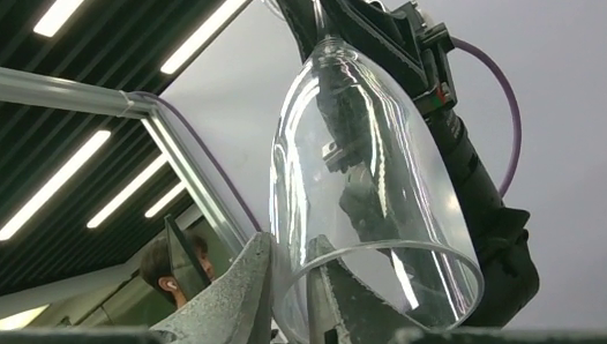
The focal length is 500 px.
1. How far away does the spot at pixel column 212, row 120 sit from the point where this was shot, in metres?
0.85 metres from the camera.
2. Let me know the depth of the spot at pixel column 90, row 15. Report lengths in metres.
Roughly 2.14 metres.
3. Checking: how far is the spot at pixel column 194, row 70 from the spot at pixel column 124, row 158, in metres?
About 2.75 metres apart.
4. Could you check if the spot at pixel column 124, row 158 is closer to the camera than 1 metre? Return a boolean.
False
